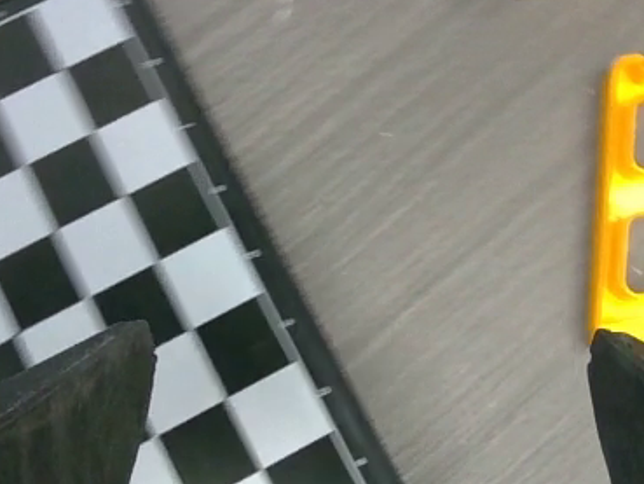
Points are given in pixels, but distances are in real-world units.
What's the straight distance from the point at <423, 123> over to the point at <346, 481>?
approx 15.9 cm
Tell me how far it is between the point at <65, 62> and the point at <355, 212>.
roughly 14.1 cm
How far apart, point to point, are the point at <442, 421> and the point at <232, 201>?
Straight line: 12.9 cm.
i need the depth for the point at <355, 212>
Approximately 33.5 cm.
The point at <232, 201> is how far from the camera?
Approximately 32.2 cm.
